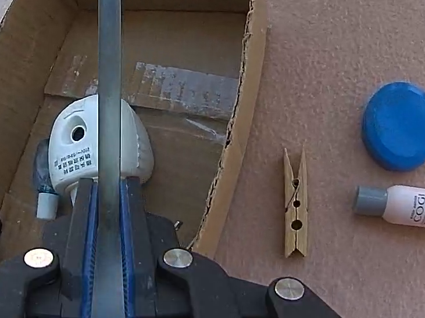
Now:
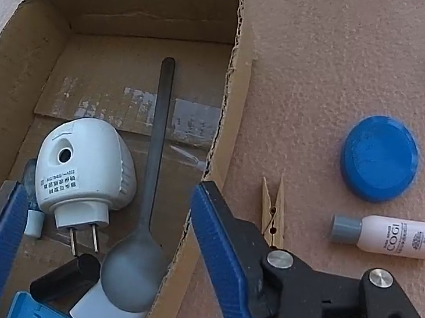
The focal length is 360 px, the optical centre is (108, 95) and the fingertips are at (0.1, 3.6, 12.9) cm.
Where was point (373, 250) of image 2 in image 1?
[399, 221]
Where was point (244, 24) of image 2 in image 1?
out of view
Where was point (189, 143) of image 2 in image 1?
[206, 116]
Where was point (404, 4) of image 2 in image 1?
out of view
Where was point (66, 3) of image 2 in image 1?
out of view
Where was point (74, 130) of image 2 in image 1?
[86, 107]
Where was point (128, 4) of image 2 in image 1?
out of view
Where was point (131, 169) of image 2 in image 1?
[147, 144]
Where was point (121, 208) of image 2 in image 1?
[140, 184]
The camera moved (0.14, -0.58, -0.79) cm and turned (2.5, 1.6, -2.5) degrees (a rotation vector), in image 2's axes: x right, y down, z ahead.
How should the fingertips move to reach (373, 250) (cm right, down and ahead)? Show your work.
In image 1: (399, 221)
Lens distortion: too large to triangulate
Estimated depth: about 13.6 cm
Right of the camera: about 13.8 cm
Down from the camera: about 8.0 cm
Offset = (right, down, depth) - fingertips = (13.8, 8.0, 13.6) - (0.1, 3.6, 12.9) = (13.7, 4.4, 0.7) cm
Would the fingertips close on that exact spot? no
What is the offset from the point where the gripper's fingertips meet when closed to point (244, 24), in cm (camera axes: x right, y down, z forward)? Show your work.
In image 1: out of view, so can't triangulate
Estimated depth: about 17.9 cm
Right of the camera: about 7.2 cm
Down from the camera: about -3.8 cm
Offset = (right, down, depth) - fingertips = (7.2, -3.8, 17.9) - (0.1, 3.6, 12.9) = (7.1, -7.4, 5.0) cm
Would the fingertips close on that exact spot? no
